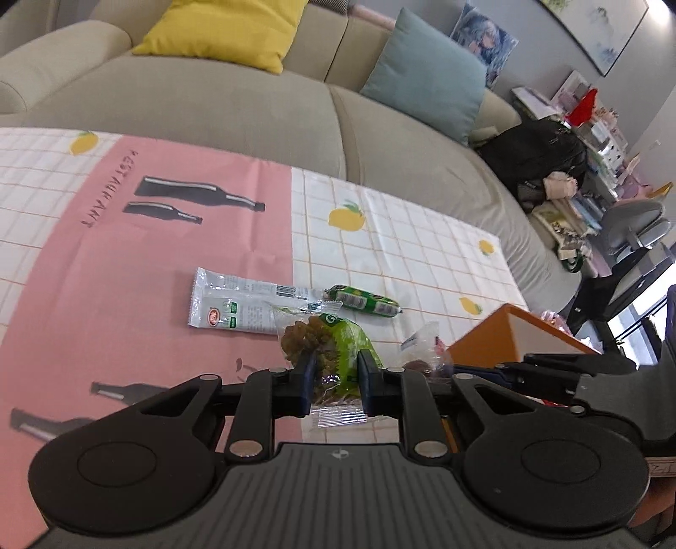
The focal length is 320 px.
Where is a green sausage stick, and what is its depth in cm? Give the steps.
Location: (365, 300)
Opposite edges: (324, 290), (399, 312)
Size in pixels = √((399 - 324)² + (312 - 290)²) = 78 px
True size ≈ 8.9 cm
Distance from the camera = focal length · true size / size in pixels = 320 · 8.9 / 78 = 36.5 cm
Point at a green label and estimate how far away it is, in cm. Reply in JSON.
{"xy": [333, 342], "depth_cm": 14.7}
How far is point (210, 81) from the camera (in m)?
0.561
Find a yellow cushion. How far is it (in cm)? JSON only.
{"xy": [237, 30], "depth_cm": 62.9}
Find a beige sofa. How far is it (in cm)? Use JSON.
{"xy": [237, 105], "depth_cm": 53.9}
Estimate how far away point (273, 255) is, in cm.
35.3
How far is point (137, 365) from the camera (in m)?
0.215
